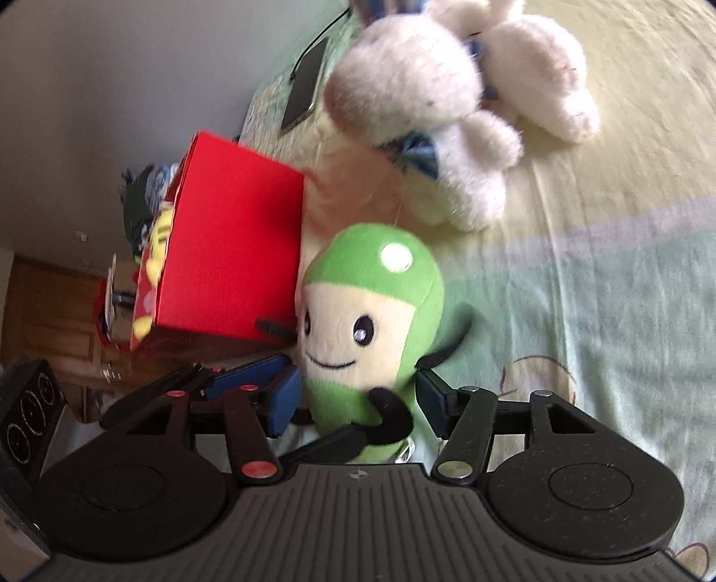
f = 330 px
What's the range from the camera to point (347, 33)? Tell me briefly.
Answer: Looks like 37.8 centimeters.
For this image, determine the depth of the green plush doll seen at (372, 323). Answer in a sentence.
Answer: That's 14.3 centimeters.
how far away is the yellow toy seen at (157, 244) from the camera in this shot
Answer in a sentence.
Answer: I'd estimate 32.7 centimeters.
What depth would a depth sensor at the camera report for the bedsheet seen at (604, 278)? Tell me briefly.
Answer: About 12.6 centimeters from the camera.
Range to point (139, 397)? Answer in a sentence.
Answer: That's 17.0 centimeters.
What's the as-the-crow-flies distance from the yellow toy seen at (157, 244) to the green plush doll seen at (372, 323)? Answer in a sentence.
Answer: It's about 30.6 centimeters.
